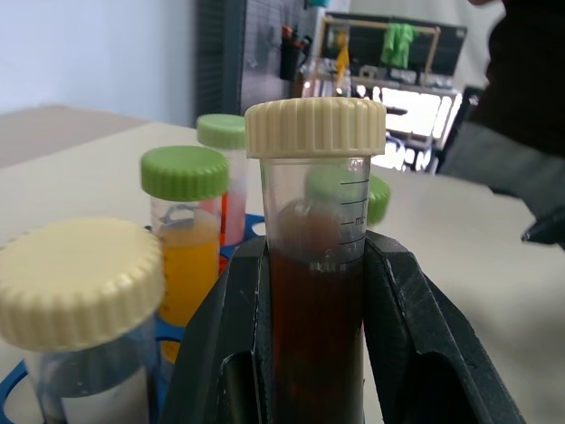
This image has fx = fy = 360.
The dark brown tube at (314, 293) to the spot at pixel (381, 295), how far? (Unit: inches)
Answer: 0.6 in
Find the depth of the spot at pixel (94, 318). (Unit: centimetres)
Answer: 7.9 cm
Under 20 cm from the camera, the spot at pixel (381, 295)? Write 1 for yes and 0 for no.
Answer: 1
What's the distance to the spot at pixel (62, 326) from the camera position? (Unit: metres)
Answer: 0.076 m
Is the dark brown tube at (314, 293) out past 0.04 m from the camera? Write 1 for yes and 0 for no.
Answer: 1
